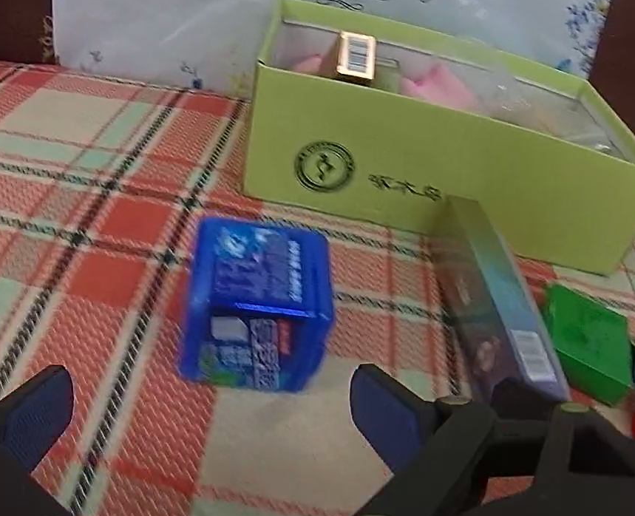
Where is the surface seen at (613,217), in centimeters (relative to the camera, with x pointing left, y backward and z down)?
(-20.3, -33.5, -2.5)

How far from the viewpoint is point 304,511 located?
19.9 centimetres

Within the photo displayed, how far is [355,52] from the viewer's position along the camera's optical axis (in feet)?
1.109

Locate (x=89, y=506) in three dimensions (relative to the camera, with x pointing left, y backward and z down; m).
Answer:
(0.080, -0.176, 0.094)

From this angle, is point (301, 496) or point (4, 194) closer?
point (301, 496)

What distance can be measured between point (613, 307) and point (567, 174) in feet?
0.352

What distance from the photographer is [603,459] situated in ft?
0.279

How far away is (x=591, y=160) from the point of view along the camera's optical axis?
12.15 inches

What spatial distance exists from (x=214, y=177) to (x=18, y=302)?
0.505 ft

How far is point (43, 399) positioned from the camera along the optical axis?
0.111 meters

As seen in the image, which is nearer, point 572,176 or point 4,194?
point 4,194

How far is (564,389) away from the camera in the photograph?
0.222m

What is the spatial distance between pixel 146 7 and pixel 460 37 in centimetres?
26.8

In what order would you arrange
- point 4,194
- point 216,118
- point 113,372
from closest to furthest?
point 113,372, point 4,194, point 216,118

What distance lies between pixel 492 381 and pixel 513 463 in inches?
6.26

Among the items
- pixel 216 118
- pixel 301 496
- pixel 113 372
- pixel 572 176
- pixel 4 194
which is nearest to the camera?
pixel 301 496

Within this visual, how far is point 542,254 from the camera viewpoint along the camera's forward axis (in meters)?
0.360

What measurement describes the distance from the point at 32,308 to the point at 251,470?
129 mm

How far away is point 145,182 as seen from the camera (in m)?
0.327

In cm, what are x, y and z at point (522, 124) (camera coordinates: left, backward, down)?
(-15.8, -39.0, -9.8)

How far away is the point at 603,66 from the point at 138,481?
491mm

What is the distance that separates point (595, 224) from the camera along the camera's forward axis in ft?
1.115

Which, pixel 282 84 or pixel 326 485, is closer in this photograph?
pixel 326 485
